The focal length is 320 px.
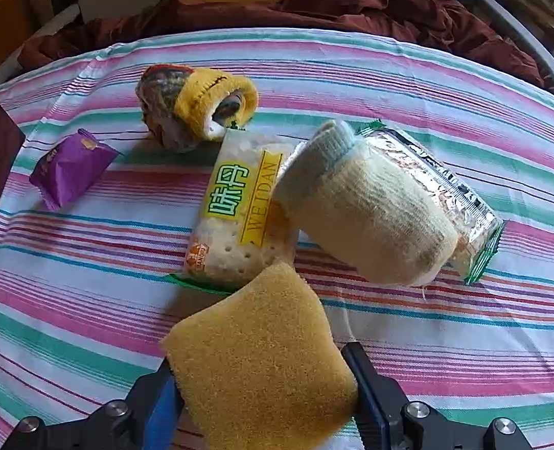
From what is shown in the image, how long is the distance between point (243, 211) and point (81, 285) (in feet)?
0.338

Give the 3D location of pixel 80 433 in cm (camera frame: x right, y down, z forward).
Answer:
(-5.4, 5.5, 5.9)

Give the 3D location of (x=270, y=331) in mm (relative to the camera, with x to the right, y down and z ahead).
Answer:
(-2, 33, 94)

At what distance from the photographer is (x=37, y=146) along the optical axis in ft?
0.759

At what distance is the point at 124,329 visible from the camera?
139mm

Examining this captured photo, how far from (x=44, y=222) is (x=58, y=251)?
0.032m

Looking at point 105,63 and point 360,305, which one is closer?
point 360,305

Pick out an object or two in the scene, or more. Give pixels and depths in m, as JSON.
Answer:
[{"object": "cream sock roll", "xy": [364, 213], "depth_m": 0.111}, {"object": "purple packet", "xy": [70, 165], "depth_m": 0.164}, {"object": "dark red blanket", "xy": [344, 7], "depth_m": 0.363}, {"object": "cracker pack", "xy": [239, 213], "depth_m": 0.149}, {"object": "yellow sponge", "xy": [261, 387], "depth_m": 0.086}, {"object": "striped sheet", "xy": [523, 315], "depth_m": 0.135}]

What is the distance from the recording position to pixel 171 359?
0.090 m

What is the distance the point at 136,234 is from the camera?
0.551 ft

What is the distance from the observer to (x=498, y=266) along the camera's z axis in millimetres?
152

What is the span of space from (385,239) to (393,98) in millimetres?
167

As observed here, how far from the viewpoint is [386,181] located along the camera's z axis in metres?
0.113

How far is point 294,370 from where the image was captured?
3.47 inches

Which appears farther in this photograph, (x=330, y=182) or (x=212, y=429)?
(x=330, y=182)

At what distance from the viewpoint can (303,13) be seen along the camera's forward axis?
0.356 m

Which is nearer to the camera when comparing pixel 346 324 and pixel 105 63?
pixel 346 324

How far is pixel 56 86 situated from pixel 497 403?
0.491 metres
